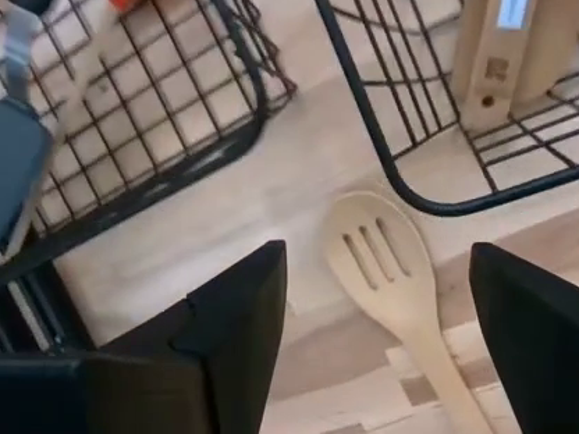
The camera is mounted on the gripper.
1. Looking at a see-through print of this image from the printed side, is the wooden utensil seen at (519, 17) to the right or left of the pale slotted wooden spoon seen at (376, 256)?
Right
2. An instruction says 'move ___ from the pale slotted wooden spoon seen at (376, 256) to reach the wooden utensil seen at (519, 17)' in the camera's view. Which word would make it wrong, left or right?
Left
